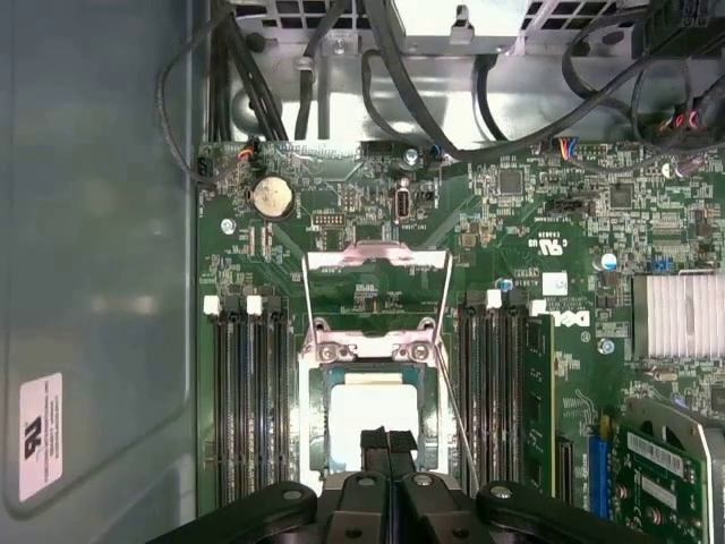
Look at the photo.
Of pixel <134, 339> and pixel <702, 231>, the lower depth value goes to pixel <134, 339>.
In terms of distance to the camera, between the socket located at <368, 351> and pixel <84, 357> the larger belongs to the socket located at <368, 351>.
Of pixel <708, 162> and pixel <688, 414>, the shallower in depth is pixel <688, 414>.
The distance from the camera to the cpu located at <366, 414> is 22 cm.
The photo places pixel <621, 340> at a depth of 23 cm.
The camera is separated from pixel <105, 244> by 16 cm.
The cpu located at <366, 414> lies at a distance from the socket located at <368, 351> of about 3 cm.
